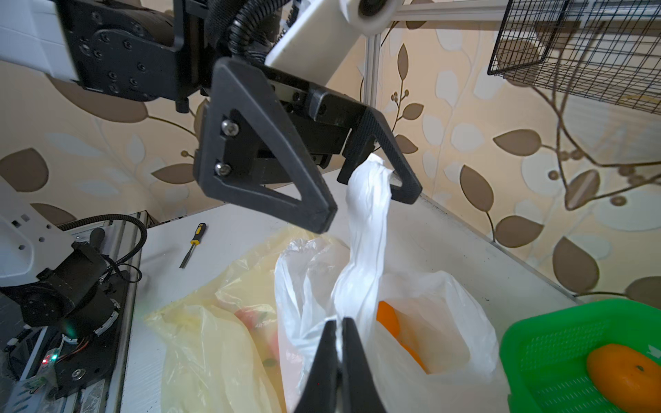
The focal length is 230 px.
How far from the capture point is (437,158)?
63.4 centimetres

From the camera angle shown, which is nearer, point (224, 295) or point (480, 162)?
point (224, 295)

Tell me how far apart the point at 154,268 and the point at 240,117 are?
0.546 m

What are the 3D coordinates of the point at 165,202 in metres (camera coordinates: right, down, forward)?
(-0.492, 0.001, 0.668)

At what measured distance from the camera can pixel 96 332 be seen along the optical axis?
0.378 metres

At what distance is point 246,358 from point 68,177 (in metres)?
0.620

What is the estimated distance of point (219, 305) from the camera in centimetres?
40.8

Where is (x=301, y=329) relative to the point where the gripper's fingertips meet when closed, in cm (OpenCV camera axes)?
(-1.7, 0.7, 1.6)

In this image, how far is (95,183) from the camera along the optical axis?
1.887 ft

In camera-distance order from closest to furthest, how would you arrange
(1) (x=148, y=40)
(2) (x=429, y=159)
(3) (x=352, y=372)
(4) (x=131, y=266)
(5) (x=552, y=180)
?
1. (3) (x=352, y=372)
2. (1) (x=148, y=40)
3. (5) (x=552, y=180)
4. (4) (x=131, y=266)
5. (2) (x=429, y=159)

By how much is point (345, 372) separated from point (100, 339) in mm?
521

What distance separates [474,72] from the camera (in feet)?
1.624

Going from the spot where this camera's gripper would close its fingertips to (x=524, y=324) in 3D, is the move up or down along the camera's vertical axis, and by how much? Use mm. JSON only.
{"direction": "down", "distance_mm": 99}

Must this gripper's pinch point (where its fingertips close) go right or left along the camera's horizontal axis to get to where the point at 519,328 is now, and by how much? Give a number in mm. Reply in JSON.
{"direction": "right", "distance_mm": 237}

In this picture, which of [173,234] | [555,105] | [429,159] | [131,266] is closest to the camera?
[555,105]

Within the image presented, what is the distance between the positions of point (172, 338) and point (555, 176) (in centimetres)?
68.4

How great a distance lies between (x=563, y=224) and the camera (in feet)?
1.420

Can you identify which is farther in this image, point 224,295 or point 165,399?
point 224,295

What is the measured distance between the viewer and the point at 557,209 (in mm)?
434

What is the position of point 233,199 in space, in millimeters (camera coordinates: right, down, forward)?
(-54, -1, 122)

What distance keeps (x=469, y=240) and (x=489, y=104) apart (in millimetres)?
283

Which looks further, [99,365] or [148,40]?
[99,365]

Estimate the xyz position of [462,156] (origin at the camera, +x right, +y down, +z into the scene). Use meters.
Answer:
(0.312, -0.106, 0.570)

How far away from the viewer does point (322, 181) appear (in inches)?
4.39

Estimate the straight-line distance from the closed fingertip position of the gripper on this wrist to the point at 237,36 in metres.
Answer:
0.149

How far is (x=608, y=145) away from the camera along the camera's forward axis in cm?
35.7

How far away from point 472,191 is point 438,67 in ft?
0.964
